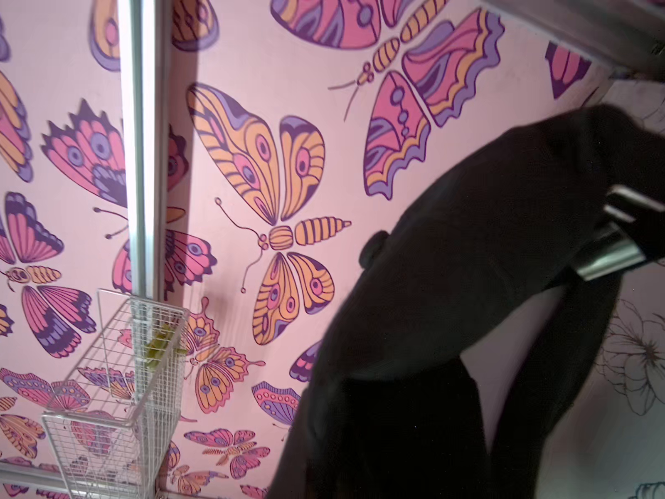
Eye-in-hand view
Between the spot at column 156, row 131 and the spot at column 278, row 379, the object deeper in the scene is the spot at column 278, row 379.
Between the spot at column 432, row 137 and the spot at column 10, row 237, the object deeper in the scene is the spot at column 10, row 237.
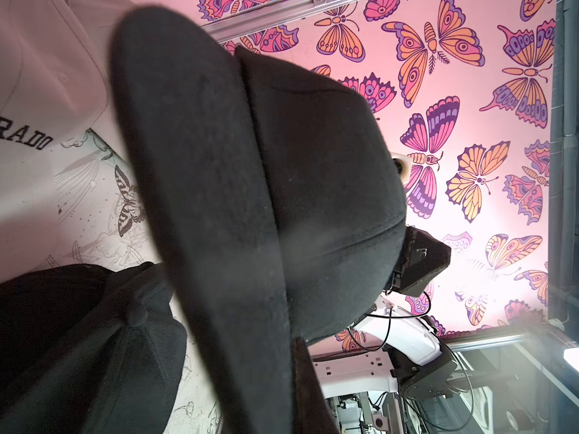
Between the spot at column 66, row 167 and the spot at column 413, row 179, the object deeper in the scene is the spot at column 413, row 179.
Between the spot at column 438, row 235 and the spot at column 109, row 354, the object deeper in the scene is the spot at column 438, row 235.
